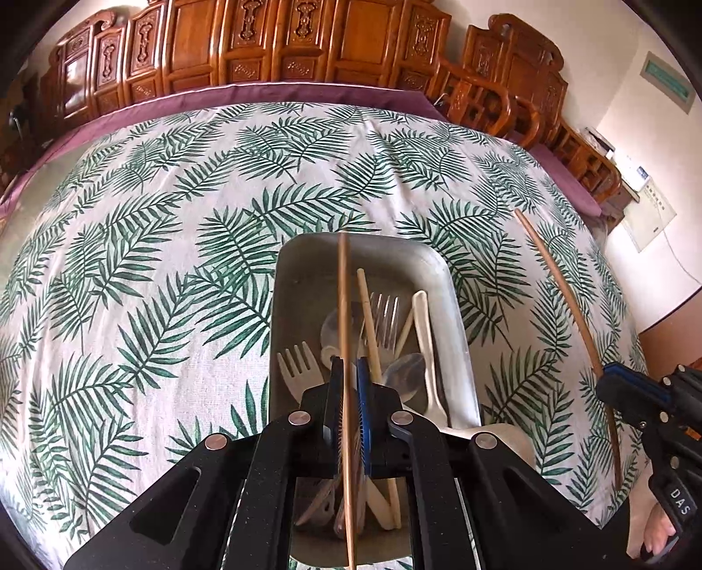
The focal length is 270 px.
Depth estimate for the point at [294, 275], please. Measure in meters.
about 0.195 m
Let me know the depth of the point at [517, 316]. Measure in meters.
about 0.251 m
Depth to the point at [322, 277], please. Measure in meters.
about 0.216 m
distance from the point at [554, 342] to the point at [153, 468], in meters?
about 0.404 m
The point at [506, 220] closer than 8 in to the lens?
no
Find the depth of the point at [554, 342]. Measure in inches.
about 9.6 in
